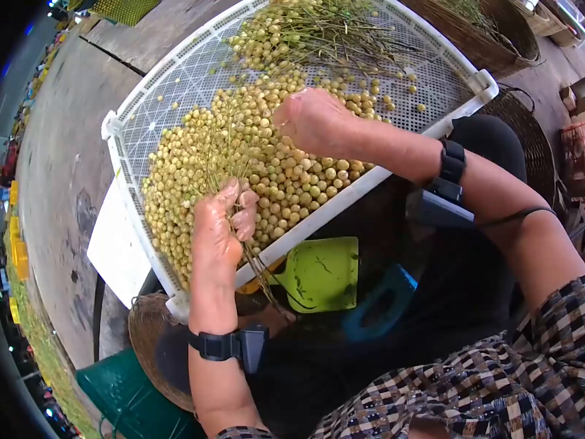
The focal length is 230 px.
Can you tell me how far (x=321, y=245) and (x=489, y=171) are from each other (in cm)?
55.6

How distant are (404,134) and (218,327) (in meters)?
0.30

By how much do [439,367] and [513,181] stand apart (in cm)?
21.4

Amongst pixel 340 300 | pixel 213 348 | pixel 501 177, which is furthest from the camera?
pixel 340 300

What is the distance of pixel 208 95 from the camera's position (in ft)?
1.39

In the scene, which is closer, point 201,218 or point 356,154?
point 356,154

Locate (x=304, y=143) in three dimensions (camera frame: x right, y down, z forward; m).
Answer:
(0.012, -0.082, 0.232)

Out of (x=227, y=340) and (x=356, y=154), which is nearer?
(x=356, y=154)

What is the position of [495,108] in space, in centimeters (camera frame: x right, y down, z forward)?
(68.7, -39.6, 46.5)

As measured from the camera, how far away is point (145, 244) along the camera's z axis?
15.77 inches

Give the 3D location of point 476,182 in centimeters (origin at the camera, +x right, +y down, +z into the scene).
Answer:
(17.5, -3.7, 16.0)

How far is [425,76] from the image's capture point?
33.2cm

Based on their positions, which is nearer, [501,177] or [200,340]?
[501,177]

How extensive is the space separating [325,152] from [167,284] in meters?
0.39

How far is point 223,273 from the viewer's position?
24.8 cm

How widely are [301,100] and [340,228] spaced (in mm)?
493

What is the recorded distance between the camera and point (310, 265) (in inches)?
27.43

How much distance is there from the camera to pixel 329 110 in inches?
8.37

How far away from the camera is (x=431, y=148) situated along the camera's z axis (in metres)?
0.18

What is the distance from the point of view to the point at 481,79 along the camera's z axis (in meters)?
0.27

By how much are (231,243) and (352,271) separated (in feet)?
1.64

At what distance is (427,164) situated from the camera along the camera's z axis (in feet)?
0.60

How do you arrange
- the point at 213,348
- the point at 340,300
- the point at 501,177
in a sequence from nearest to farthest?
the point at 501,177 → the point at 213,348 → the point at 340,300
